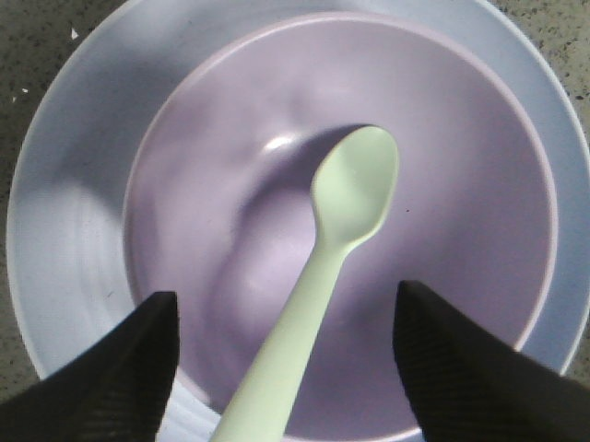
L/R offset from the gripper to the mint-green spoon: right: 28 mm
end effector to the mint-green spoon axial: 69 mm
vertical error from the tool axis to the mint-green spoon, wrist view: up: 13 mm
